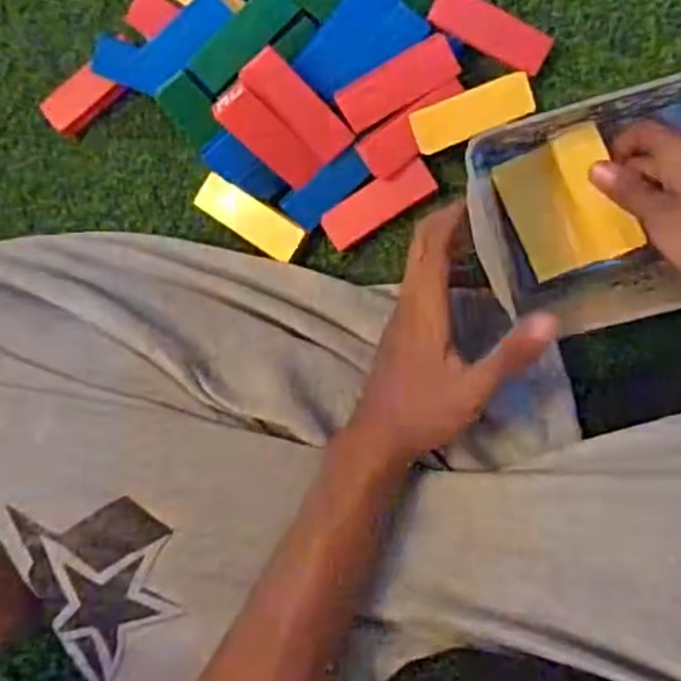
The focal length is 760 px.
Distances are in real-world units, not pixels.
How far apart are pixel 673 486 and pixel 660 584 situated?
0.051 meters

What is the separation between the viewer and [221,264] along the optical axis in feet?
1.748

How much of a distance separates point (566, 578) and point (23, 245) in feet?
1.248

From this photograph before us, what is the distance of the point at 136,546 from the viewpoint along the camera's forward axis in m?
0.458

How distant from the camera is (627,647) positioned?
422 millimetres

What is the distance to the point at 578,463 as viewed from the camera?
0.444 meters

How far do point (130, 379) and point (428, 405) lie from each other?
0.175 m

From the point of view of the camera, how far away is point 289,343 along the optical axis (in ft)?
1.658

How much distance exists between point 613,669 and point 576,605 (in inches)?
1.36

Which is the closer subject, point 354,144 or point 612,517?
point 612,517

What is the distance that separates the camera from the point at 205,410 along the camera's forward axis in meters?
0.478

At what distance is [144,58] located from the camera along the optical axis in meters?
0.536

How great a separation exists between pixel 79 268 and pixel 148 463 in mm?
130

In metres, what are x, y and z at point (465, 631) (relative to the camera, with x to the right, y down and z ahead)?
(0.070, 0.155, 0.442)

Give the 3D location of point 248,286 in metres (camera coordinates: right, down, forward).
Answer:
(-0.062, -0.041, 0.526)

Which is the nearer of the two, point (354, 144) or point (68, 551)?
point (68, 551)

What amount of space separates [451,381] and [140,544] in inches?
7.81

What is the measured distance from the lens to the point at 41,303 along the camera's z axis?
18.10 inches

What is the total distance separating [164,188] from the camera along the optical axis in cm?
58.9

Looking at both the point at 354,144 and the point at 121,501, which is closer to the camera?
the point at 121,501

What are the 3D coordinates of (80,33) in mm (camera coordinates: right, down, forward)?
(-210, -251, 593)
